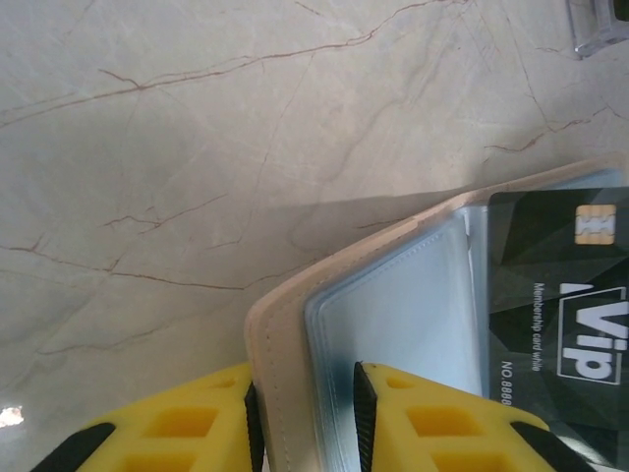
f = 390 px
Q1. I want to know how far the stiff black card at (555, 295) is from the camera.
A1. 10.9 cm.

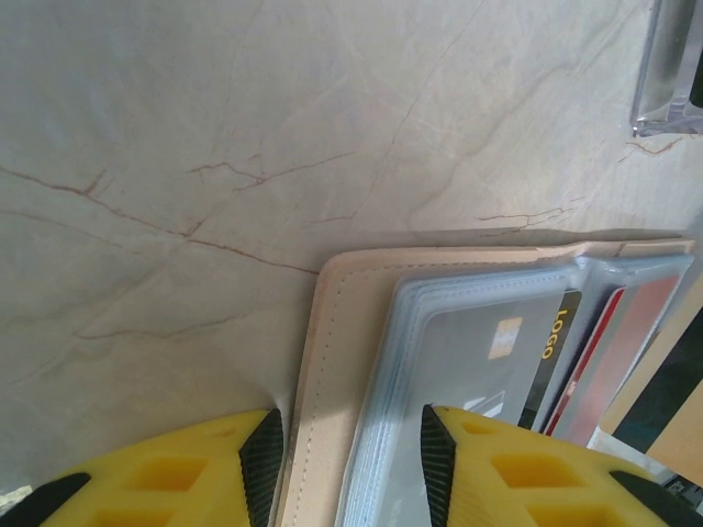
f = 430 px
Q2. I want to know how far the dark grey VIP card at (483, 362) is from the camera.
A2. 10.4 cm.

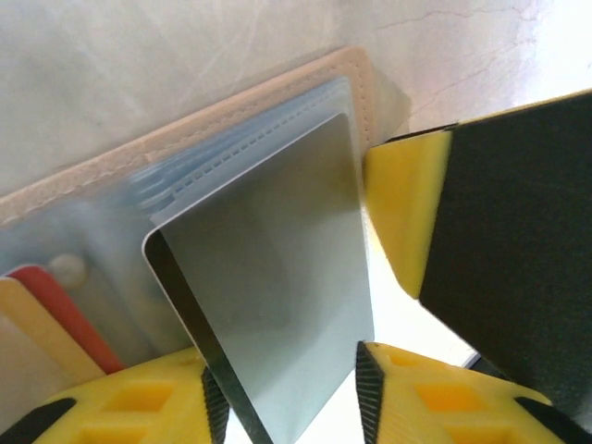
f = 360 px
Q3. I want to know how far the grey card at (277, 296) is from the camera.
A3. 9.0 cm.

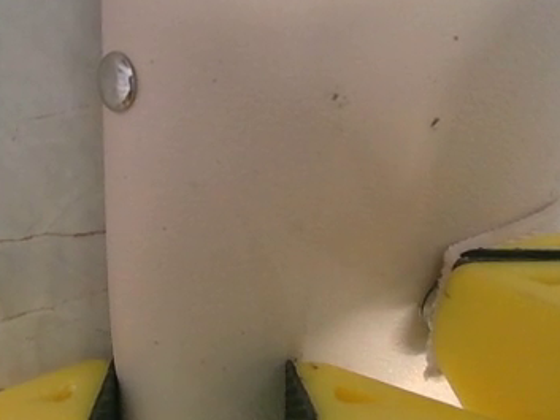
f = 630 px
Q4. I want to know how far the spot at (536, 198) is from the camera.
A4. 10.5 cm.

